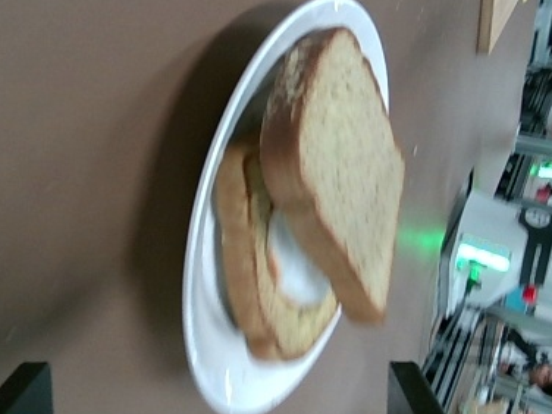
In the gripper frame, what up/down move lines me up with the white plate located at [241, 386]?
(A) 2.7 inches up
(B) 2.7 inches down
B

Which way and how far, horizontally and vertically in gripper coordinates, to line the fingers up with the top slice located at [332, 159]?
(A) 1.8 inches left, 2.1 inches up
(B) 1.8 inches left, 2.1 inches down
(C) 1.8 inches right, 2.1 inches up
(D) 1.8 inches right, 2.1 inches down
C

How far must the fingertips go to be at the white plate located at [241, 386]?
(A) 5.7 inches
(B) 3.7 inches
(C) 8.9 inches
A

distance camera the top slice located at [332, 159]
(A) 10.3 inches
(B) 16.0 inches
A

